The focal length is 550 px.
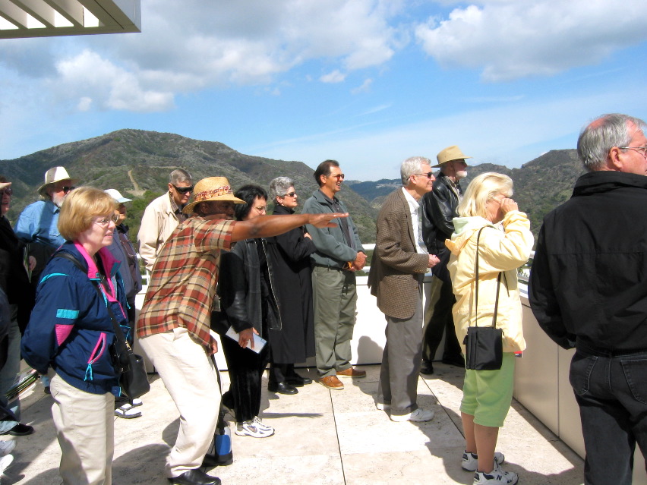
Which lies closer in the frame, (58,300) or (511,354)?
(58,300)

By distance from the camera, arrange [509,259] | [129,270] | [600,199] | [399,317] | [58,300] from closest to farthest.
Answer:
[600,199], [58,300], [509,259], [399,317], [129,270]

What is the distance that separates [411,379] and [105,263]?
2425mm

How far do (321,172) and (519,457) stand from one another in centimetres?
288

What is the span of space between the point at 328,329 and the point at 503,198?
2.48 m

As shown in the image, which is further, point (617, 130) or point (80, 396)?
point (80, 396)

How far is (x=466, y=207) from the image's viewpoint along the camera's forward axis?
3.16 meters

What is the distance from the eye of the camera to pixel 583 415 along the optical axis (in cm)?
209

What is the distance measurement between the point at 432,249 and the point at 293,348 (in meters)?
1.55

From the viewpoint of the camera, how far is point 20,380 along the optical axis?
16.3 ft

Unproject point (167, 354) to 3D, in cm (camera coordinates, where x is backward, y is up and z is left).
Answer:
(-305, -62, 86)

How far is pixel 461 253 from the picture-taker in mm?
3107

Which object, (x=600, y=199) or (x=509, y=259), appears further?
(x=509, y=259)

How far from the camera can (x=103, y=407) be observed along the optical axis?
8.58ft

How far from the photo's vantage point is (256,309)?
3785 millimetres

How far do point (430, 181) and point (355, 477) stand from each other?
7.13 feet

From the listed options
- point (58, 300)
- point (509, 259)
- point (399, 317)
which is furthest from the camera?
point (399, 317)

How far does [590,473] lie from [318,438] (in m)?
2.24

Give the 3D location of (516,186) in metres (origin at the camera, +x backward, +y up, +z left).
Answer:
(-3.37, 0.34, -1.17)

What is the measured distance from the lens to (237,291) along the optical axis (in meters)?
3.57

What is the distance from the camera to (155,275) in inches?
122

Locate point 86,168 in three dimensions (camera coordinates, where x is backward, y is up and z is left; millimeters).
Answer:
(-44357, 5886, 18902)

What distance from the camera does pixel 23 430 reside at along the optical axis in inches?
164
